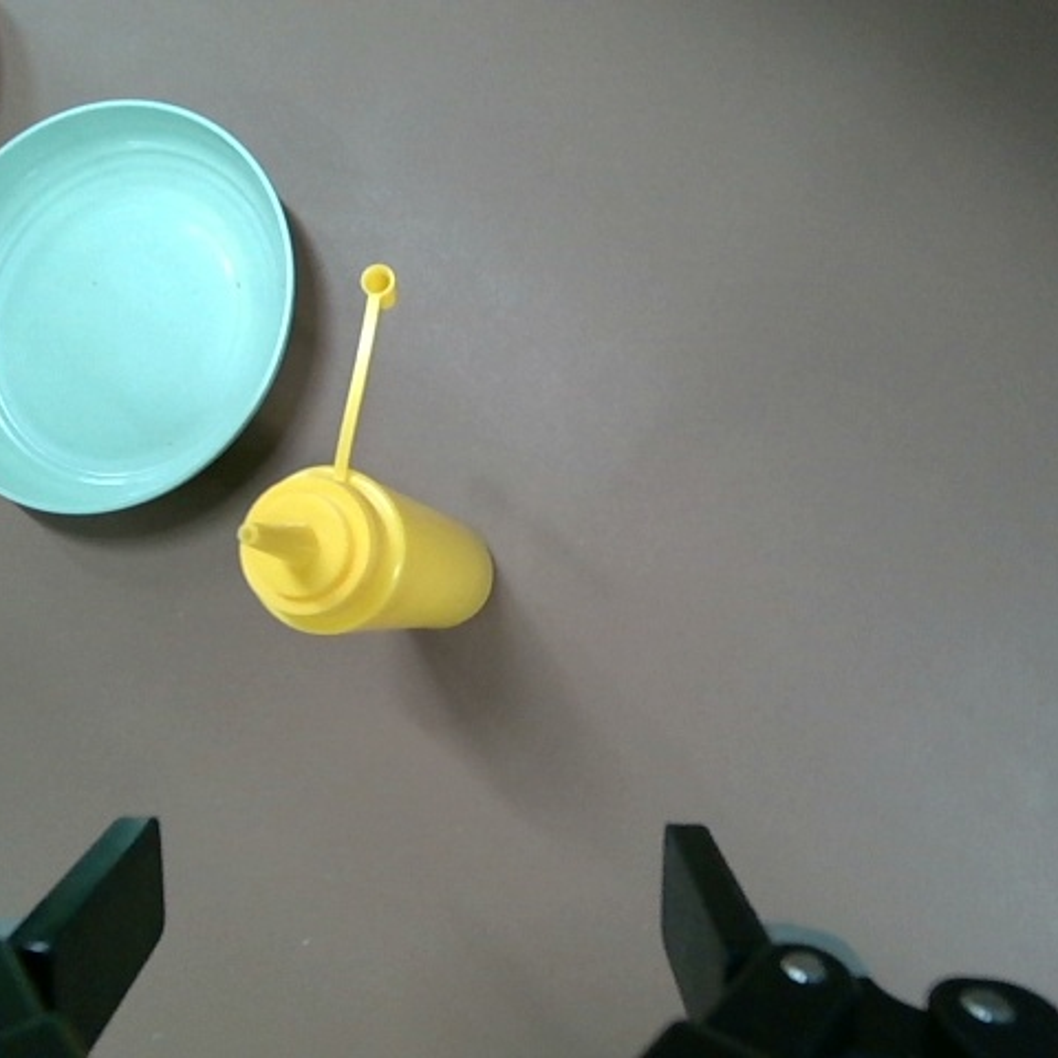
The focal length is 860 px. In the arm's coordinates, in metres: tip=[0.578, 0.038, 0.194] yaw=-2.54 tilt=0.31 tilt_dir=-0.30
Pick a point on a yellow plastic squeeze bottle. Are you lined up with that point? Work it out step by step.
Yellow plastic squeeze bottle: at (342, 552)
Going straight down, the gripper lands at: (540, 733)
Error right in the image ≈ -0.032 m
Error up in the image ≈ 0.062 m
Image right, in the arm's axes = (cos(yaw), sin(yaw)) = (cos(-2.54), sin(-2.54)) = (-0.824, -0.566)
Image up, in the arm's axes = (-sin(yaw), cos(yaw)) = (0.566, -0.824)
Move = error right × image right + error up × image up = -0.032 × (-0.824, -0.566) + 0.062 × (0.566, -0.824) = (0.061, -0.033) m
Goal = tip + move = (0.578, 0.038) + (0.061, -0.033) = (0.639, 0.005) m
Distance to move = √(0.061² + (-0.033)²) = 0.069 m
Lined up (within 0.02 m)? 0.069 ≥ 0.02, so no
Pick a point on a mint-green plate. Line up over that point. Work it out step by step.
Mint-green plate: at (106, 285)
Going straight down, the gripper lands at: (540, 733)
Error right in the image ≈ -0.208 m
Error up in the image ≈ 0.214 m
Image right, in the arm's axes = (cos(yaw), sin(yaw)) = (cos(-2.54), sin(-2.54)) = (-0.824, -0.566)
Image up, in the arm's axes = (-sin(yaw), cos(yaw)) = (0.566, -0.824)
Move = error right × image right + error up × image up = -0.208 × (-0.824, -0.566) + 0.214 × (0.566, -0.824) = (0.293, -0.059) m
Goal = tip + move = (0.578, 0.038) + (0.293, -0.059) = (0.871, -0.021) m
Distance to move = √(0.293² + (-0.059)²) = 0.299 m
Lined up already (within 0.02 m)? 0.299 ≥ 0.02, so no
